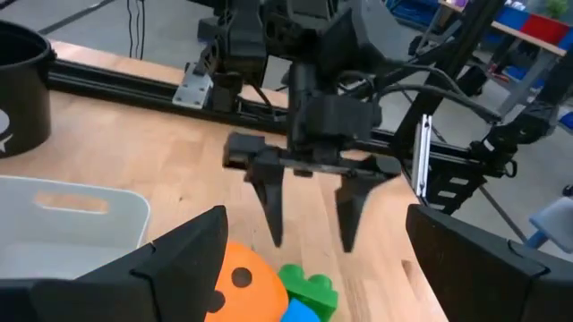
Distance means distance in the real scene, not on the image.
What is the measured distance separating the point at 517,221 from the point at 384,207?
2277 mm

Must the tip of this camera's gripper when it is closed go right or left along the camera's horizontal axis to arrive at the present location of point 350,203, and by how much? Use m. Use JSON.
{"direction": "right", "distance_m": 0.051}

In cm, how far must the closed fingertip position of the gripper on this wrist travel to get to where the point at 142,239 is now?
17.6

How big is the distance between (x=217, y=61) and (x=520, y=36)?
13.808ft

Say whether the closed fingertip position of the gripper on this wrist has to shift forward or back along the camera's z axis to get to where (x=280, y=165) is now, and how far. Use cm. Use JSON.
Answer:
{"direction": "forward", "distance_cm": 15.7}

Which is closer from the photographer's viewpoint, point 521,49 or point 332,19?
point 332,19

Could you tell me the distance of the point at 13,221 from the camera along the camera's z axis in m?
0.251

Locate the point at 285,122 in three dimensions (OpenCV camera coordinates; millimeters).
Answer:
(-7, -76, 529)

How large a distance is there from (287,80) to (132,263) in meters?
0.283

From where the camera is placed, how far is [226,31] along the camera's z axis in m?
0.408

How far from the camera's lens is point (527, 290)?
0.191ft

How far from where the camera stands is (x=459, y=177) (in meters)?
0.642

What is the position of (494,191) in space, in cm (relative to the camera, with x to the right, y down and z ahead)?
(168.0, 22.8, 234.6)

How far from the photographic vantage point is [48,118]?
36.8cm

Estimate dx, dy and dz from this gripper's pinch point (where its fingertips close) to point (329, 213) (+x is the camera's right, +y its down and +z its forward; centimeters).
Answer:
(4.9, 5.2, 30.9)

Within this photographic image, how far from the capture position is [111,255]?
284 mm

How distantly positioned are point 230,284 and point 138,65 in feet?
1.742

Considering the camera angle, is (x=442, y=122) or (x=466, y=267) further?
(x=442, y=122)

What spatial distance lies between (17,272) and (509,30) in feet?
15.094

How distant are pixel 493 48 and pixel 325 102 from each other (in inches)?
189.83

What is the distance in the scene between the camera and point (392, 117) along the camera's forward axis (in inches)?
113.02

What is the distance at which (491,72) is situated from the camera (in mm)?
3770

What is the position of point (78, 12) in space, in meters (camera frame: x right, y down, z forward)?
(-1.923, -1.381, 2.621)

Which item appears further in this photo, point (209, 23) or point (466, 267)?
point (209, 23)

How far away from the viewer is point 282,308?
0.716 ft

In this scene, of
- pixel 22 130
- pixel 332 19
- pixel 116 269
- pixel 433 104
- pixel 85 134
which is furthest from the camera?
pixel 433 104

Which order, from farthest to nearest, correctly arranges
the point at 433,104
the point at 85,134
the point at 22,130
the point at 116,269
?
1. the point at 433,104
2. the point at 85,134
3. the point at 22,130
4. the point at 116,269
